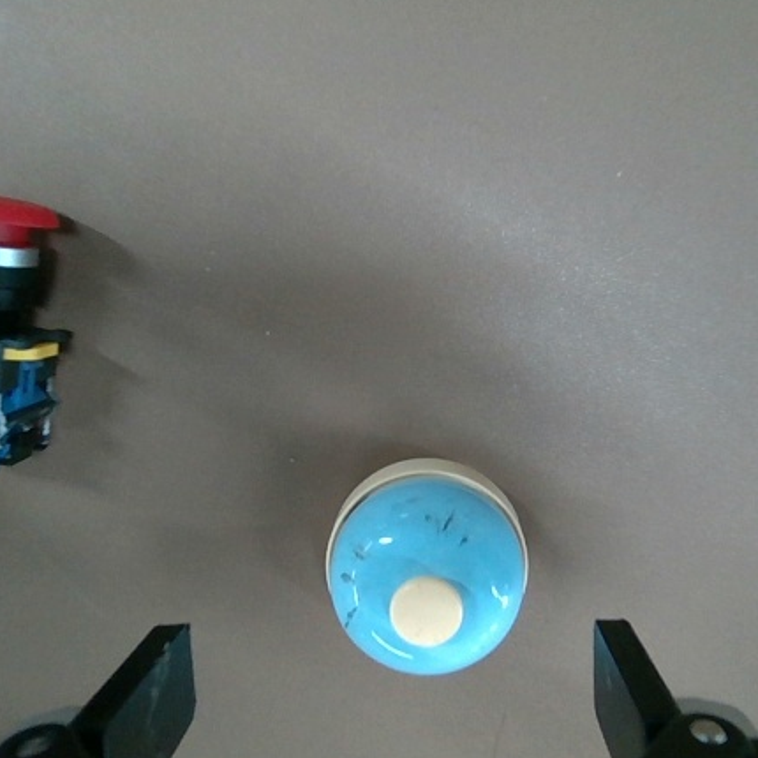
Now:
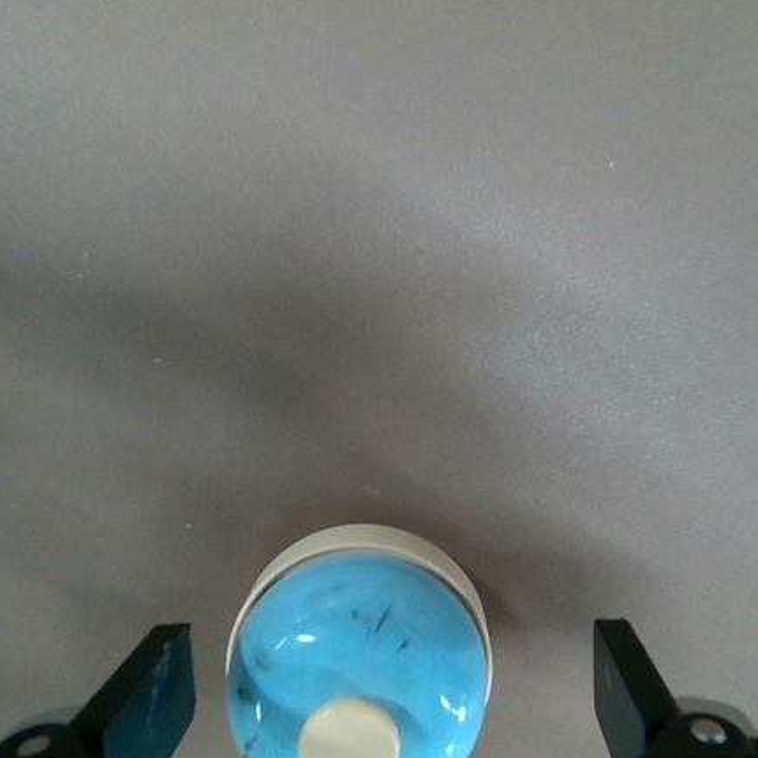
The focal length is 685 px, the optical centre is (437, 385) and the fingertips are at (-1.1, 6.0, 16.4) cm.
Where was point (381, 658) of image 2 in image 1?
[447, 549]
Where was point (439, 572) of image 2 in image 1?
[488, 492]
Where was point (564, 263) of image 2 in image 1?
[582, 252]
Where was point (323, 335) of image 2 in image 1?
[394, 311]
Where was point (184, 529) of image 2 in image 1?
[289, 463]
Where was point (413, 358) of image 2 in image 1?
[464, 328]
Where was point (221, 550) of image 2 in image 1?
[318, 480]
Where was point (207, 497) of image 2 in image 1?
[306, 439]
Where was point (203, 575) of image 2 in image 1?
[304, 498]
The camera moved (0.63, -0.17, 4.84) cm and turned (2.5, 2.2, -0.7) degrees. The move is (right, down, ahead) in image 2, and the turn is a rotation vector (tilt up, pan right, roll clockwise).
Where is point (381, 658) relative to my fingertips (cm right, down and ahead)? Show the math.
Match in image 1: (447, 549)
Lens distortion: small
Without the rotation = (447, 549) rotated by (-2.5, -2.2, 0.7) degrees = (418, 581)
Disparity in y = 581 - 658 = -77 px
Pixels from centre = 581 - 385 = 196 px
Depth = (focal length * move down - pixels from centre * move ahead) / disparity = (685 * (-0.17) - 196 * 4.84) / (-77) = (-116.45 - 948.64) / (-77) = -1065.09 / (-77) = 13.8 cm
Right of the camera = (x - centre x) * depth / focal length = (381 - 437) * 13.8 / 685 = -1.1 cm
Down from the camera = (y - centre y) * depth / focal length = (658 - 385) * 13.8 / 685 = 5.5 cm
Offset = (right, down, depth) - fingertips = (-1.1, 5.5, 13.8) - (-1.1, 6.0, 16.4) = (0.0, -0.5, -2.6) cm
Between the fingers? maybe
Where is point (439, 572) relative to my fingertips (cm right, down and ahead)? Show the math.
Match in image 1: (488, 492)
Lens distortion: small
Without the rotation = (488, 492) rotated by (-2.5, -2.2, 0.7) degrees = (460, 523)
Disparity in y = 523 - 572 = -49 px
Pixels from centre = 523 - 385 = 138 px
Depth = (focal length * move down - pixels from centre * move ahead) / disparity = (685 * (-0.17) - 138 * 4.84) / (-49) = (-116.45 - 667.92) / (-49) = -784.37 / (-49) = 16.0 cm
Right of the camera = (x - centre x) * depth / focal length = (439 - 437) * 16.0 / 685 = 0.0 cm
Down from the camera = (y - centre y) * depth / focal length = (572 - 385) * 16.0 / 685 = 4.4 cm
Offset = (right, down, depth) - fingertips = (0.0, 4.4, 16.0) - (-1.1, 6.0, 16.4) = (1.1, -1.6, -0.4) cm
Between the fingers? maybe
